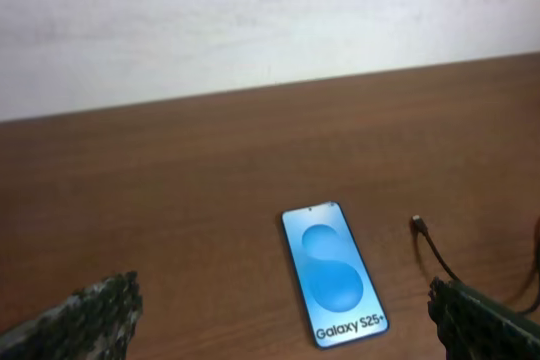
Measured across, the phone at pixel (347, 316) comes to 2.8 in.
